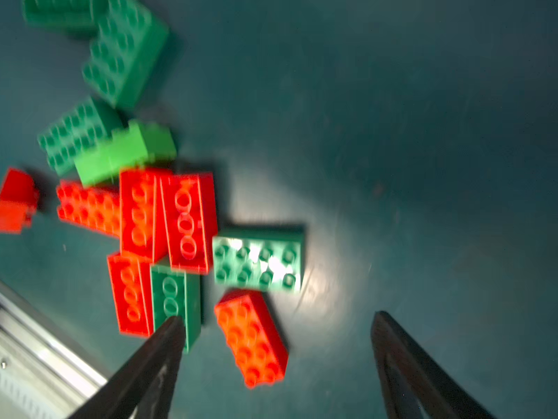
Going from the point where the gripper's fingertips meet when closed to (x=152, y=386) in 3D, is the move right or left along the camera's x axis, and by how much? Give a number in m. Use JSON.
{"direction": "left", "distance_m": 0.038}

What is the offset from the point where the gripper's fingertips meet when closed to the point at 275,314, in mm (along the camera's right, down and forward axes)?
(3, 32, 93)

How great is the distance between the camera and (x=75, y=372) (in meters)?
0.255

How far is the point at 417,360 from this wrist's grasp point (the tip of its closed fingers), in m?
0.052

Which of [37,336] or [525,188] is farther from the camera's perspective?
[37,336]

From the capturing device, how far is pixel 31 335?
25.9 cm

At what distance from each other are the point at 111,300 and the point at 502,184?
12.43 inches

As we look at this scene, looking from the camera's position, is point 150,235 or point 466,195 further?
point 150,235

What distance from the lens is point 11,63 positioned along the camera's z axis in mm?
190

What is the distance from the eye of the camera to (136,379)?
70 millimetres

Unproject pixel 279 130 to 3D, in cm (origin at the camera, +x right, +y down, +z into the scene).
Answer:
(0.0, -5.0, 15.7)

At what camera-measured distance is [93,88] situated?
180mm

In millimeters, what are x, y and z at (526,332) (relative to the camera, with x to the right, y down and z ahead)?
(149, 70, 155)

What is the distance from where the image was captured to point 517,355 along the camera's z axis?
6.26 inches

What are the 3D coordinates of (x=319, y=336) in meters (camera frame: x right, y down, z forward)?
(0.030, 0.089, 0.185)

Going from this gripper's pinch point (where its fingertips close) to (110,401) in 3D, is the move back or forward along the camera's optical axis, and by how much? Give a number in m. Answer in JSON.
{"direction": "back", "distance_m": 0.035}

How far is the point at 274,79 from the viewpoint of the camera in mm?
150

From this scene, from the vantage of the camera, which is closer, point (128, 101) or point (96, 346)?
point (128, 101)

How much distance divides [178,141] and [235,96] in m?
0.056

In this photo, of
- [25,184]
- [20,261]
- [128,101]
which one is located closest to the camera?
[128,101]

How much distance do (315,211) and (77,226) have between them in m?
0.221

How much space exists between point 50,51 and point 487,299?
364 millimetres

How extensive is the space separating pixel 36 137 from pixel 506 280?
0.376 metres

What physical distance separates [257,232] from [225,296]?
0.189 feet

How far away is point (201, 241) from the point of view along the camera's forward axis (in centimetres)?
16.9

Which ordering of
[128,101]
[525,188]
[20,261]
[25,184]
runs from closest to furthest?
[525,188] < [128,101] < [25,184] < [20,261]

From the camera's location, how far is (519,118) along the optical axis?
0.131 meters
